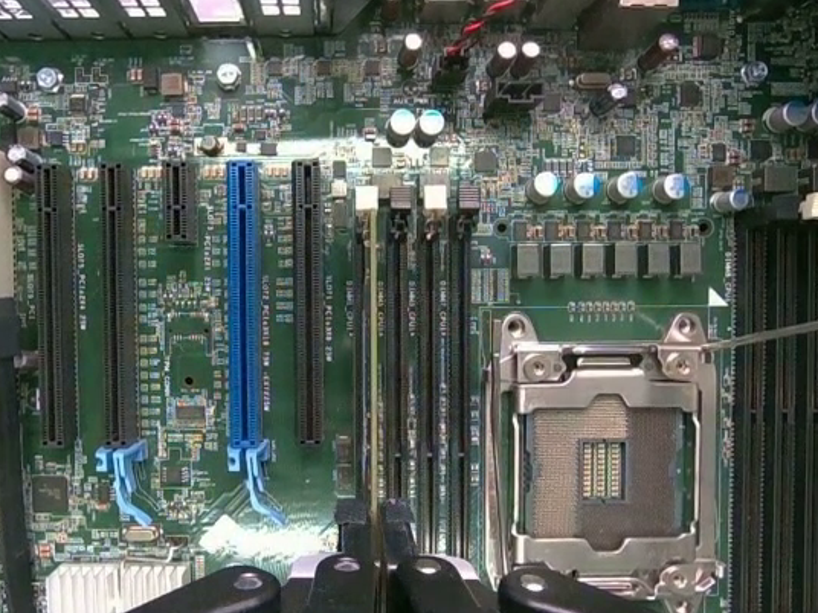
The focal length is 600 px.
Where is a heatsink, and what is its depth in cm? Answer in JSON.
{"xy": [110, 595], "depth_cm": 19.1}
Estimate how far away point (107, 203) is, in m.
0.192
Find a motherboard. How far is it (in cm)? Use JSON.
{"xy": [202, 331], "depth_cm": 19.7}
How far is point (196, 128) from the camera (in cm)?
19.6
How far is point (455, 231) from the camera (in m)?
0.191
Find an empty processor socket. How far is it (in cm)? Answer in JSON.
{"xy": [599, 458], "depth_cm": 19.5}
